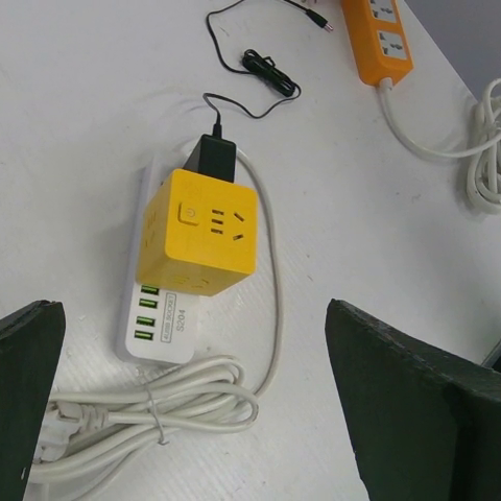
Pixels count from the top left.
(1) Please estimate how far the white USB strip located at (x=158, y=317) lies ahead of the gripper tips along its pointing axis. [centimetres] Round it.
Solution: 7 centimetres
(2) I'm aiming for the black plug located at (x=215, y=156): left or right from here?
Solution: right
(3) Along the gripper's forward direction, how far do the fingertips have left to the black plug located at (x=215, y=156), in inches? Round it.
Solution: 6 inches
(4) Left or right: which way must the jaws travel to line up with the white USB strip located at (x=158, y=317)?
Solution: left
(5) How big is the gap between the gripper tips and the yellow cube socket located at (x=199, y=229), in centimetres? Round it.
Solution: 13 centimetres
